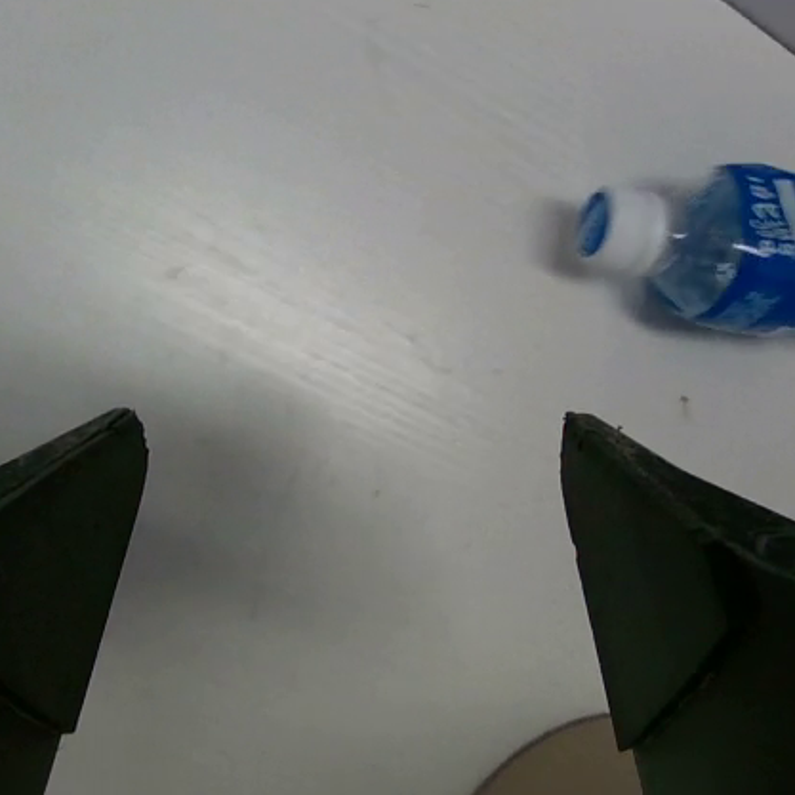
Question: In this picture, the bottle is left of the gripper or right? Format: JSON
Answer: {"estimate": "right"}

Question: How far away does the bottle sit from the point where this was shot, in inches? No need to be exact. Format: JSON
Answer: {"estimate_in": 10}

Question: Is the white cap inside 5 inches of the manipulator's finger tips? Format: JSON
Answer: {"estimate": false}

